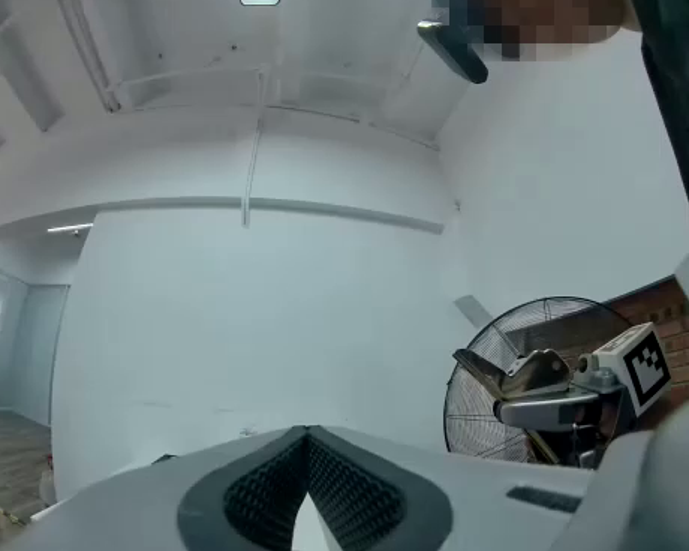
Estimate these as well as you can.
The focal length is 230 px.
(1) Estimate the camera's range to point (252, 169). Roughly is fine.
Solution: 130 cm
(2) Estimate the true distance between point (119, 397) and point (387, 306). Roughly is fine.
Solution: 145 cm
(3) Point (189, 328) — depth? Roughly is fine.
Solution: 88 cm
(4) How much distance separates the camera from point (264, 334)? Roughly is fine.
Solution: 97 cm
(5) Quick one: depth of point (119, 397)? Roughly is fine.
Solution: 63 cm
(6) Estimate how far from the lens point (387, 306) is. Roughly is fine.
Solution: 123 cm
(7) Need the closer of point (376, 433) and point (231, 148) to the camera.
Solution: point (376, 433)
